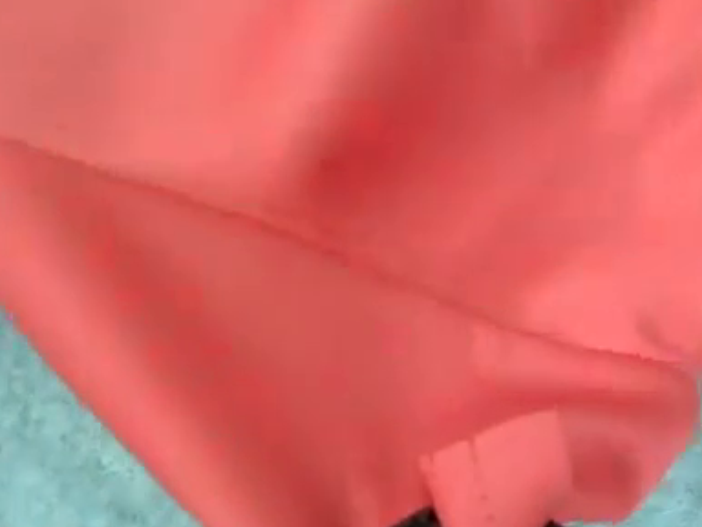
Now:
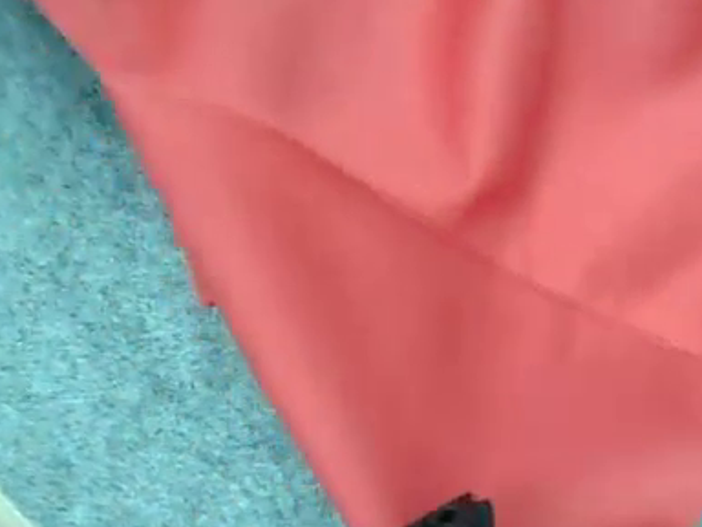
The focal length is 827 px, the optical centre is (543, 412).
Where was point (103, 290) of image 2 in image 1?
[62, 438]
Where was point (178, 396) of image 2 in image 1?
[141, 517]
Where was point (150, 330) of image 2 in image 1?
[107, 466]
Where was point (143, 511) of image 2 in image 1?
out of view
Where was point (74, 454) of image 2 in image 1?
out of view
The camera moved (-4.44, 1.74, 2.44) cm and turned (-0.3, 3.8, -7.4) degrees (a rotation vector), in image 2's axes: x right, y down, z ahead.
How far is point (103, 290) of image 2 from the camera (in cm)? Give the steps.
Same point in image 1: (62, 438)
Lens distortion: small
With the camera's turn undone = (62, 438) rotated by (0.3, -3.8, 7.4) degrees = (-13, 366)
Parallax in x = -13 - 103 = -116 px
Pixels from centre = -13 - 543 = -556 px
Depth = (focal length · move right - pixels from centre · move ahead) / parallax = (827 · (-4.44) - (-556) · 2.44) / (-116) = (-3671.88 - (-1356.64)) / (-116) = -2315.24 / (-116) = 20.0 cm
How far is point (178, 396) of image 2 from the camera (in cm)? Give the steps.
Same point in image 1: (141, 517)
Lens distortion: small
With the camera's turn undone = (141, 517) rotated by (0.3, -3.8, 7.4) degrees = (61, 458)
Parallax in x = 61 - 178 = -117 px
Pixels from centre = 61 - 543 = -482 px
Depth = (focal length · move right - pixels from centre · move ahead) / parallax = (827 · (-4.44) - (-482) · 2.44) / (-117) = (-3671.88 - (-1176.08)) / (-117) = -2495.8 / (-117) = 21.3 cm
